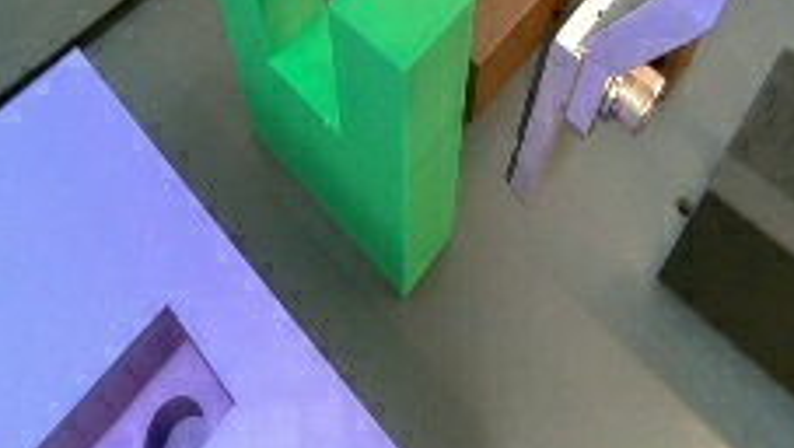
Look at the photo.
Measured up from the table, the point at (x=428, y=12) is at 10 cm.
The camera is 20 cm above the table.
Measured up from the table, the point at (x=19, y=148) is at 5 cm.
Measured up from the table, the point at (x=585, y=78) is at 12 cm.
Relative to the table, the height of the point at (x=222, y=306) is 5 cm.
